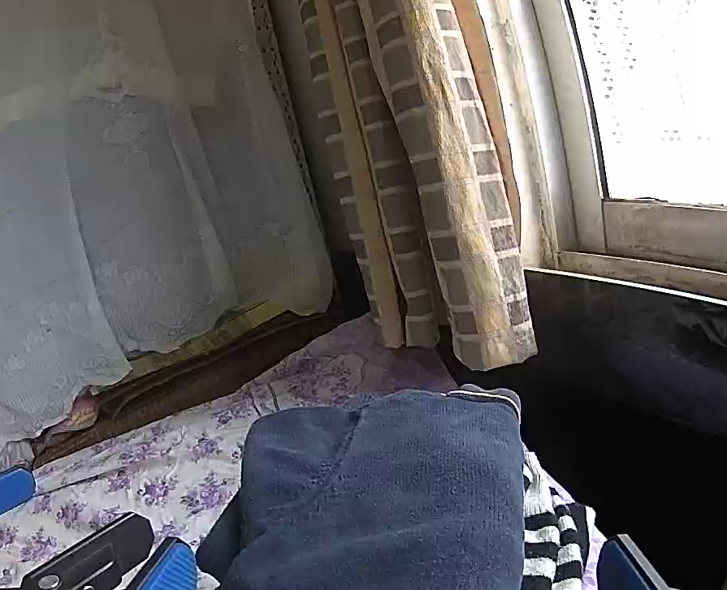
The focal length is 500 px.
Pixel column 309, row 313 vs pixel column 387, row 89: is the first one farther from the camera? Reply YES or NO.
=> YES
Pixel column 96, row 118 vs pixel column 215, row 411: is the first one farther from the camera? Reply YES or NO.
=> YES
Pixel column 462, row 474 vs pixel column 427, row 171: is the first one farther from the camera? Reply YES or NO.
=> NO
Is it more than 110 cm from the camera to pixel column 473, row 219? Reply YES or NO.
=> NO
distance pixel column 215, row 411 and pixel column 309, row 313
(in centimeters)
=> 35.9 cm
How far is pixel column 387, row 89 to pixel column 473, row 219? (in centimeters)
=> 18.7 cm
